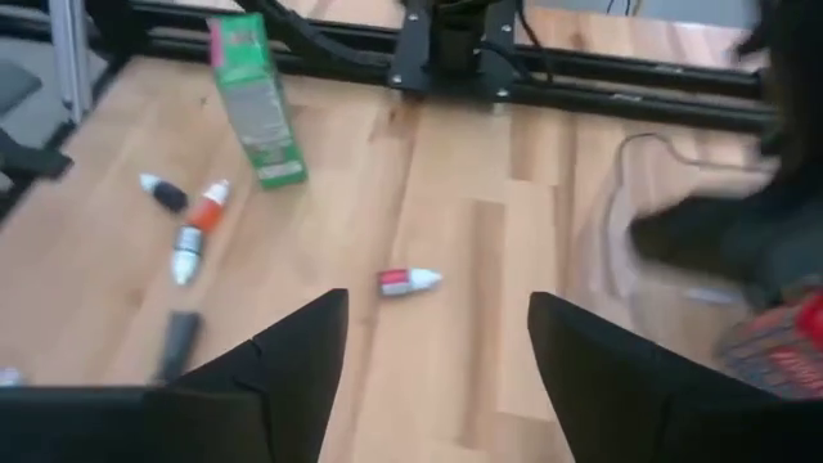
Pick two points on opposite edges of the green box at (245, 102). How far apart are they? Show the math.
Actual size ~ 4.1 cm
Edge pixels: (225, 108), (281, 92)
Size in the image = sqrt((281 - 225)**2 + (108 - 92)**2) = 58 px
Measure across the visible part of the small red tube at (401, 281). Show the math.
Actual size ~ 5.0 cm
Edge pixels: (378, 284), (441, 278)
Size in the image = sqrt((441 - 378)**2 + (284 - 278)**2) = 63 px
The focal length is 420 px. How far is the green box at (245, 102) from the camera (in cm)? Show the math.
Distance from the camera = focal length * actual size / size in the image = 420 * 4.1 / 58 = 29.7 cm
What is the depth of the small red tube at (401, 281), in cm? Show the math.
Distance from the camera = focal length * actual size / size in the image = 420 * 5.0 / 63 = 33.3 cm
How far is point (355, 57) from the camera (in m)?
0.435
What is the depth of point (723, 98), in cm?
44.1
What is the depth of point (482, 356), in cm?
30.7
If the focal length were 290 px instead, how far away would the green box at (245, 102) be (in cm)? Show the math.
Distance from the camera = focal length * actual size / size in the image = 290 * 4.1 / 58 = 20.5 cm
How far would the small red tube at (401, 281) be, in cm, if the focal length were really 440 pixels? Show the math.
Distance from the camera = focal length * actual size / size in the image = 440 * 5.0 / 63 = 34.9 cm
